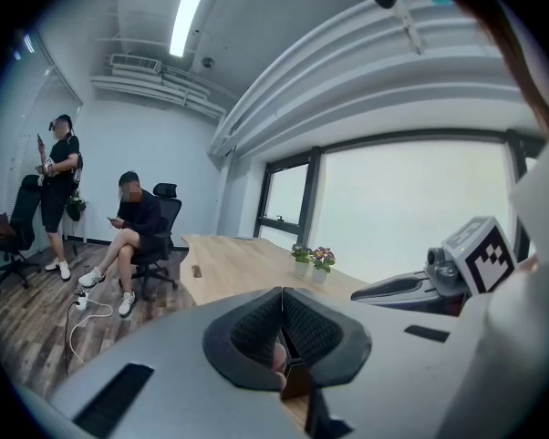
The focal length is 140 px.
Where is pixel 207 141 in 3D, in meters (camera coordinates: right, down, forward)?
(-1.310, -1.523, 2.348)

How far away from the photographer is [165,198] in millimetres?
1401

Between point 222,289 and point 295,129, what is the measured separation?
1.44 metres

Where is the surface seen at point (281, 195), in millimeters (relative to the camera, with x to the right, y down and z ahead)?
(89, -318, 1785)

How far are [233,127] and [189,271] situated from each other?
8.592 feet

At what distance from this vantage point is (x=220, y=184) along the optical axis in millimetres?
2277

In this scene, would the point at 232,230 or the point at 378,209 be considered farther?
the point at 232,230

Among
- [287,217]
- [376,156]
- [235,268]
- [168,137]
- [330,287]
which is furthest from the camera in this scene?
[168,137]

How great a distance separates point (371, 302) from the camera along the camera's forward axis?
0.387 ft

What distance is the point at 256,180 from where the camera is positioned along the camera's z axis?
1.95 metres

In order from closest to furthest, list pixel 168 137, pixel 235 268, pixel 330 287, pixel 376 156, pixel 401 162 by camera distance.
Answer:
pixel 330 287 < pixel 235 268 < pixel 401 162 < pixel 376 156 < pixel 168 137

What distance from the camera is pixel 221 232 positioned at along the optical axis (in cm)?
237.5

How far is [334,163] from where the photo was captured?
1.23 m

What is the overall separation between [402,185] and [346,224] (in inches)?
21.22

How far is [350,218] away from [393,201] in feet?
1.19

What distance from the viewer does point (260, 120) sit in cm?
127.5

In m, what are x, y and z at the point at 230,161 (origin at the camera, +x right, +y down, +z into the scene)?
(-0.778, -1.019, 2.270)

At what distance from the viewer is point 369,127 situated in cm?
80.1

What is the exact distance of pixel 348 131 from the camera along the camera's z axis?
36.60 inches

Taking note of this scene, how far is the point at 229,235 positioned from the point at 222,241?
3.945 ft

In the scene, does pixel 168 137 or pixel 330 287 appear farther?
pixel 168 137

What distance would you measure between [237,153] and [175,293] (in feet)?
7.52

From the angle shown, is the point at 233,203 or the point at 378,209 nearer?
the point at 378,209
